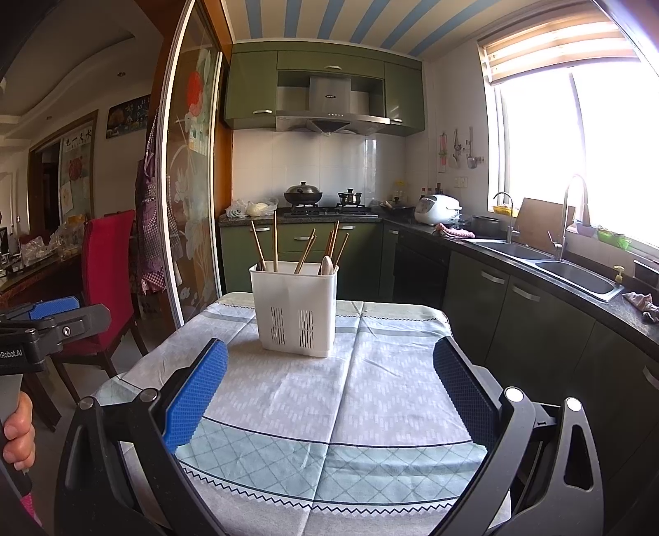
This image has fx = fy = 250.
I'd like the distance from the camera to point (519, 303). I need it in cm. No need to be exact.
Maybe 70 centimetres.
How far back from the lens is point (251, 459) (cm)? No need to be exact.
It's roughly 23 centimetres from the lens.
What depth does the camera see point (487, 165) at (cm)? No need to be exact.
That's 139 centimetres.
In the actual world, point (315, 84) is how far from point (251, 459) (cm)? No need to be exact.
approx 234 centimetres
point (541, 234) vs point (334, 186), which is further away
Point (334, 186) is the farther one.
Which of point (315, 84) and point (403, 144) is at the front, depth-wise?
Point (315, 84) is nearer the lens.
